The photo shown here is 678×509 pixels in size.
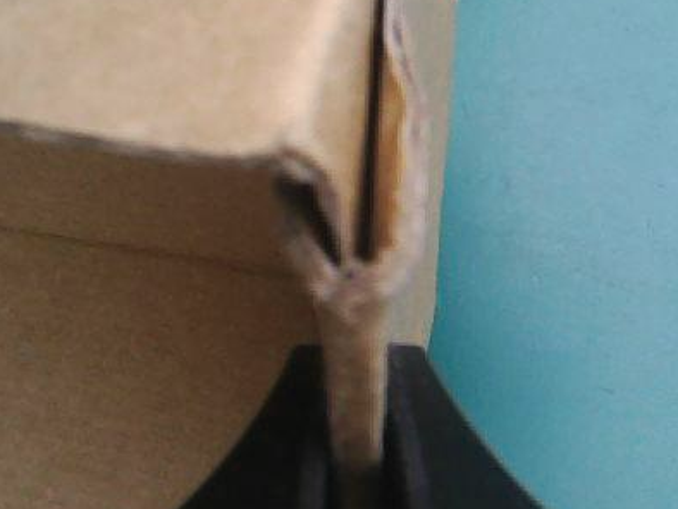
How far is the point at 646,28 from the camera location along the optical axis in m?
0.326

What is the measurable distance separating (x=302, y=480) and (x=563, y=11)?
0.289 metres

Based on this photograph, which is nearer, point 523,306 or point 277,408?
point 277,408

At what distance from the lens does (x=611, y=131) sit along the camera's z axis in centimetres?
32.7

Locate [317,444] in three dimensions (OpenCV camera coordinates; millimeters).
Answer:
(-2, 20, 93)

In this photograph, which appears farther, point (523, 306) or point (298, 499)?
point (523, 306)

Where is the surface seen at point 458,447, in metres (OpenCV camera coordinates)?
(0.013, 0.020, 0.092)

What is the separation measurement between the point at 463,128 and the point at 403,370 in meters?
0.238

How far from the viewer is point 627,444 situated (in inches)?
12.66

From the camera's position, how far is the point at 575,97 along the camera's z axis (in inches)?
12.97

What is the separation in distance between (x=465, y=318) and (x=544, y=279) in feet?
0.112

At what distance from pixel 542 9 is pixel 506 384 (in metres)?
0.148

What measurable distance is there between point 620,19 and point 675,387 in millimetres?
142

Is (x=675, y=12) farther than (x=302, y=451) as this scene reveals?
Yes

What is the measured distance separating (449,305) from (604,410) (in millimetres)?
68

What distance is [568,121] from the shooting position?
32.9 centimetres

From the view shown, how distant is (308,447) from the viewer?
91mm

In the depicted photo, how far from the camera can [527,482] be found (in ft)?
1.072

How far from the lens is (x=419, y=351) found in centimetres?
11.8

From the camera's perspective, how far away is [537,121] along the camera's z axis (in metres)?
0.331

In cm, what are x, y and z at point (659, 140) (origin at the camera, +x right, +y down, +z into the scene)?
(12.3, -4.4, 32.4)
